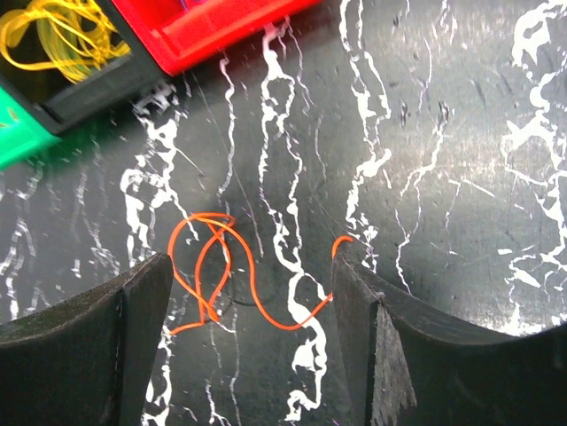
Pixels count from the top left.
How far off is the point at [160, 356] from whoever took this picture? Tell me briefly.
The camera sees the point at [160, 356] at a depth of 29.8 cm.
How far off is the point at [462, 182] from whoever took this picture? Tell me briefly.
The camera sees the point at [462, 182] at a depth of 21.9 cm.
How far off is the point at [76, 311] from whoever took this picture? Tell me briefly.
The camera sees the point at [76, 311] at a depth of 8.6 cm.
How far off is the point at [135, 330] from whoever took this picture? Tell me briefly.
The camera sees the point at [135, 330] at a depth of 10.7 cm.
How far off is the point at [205, 32] from whoever took this picture? Tell me briefly.
The camera sees the point at [205, 32] at a depth of 24.4 cm.
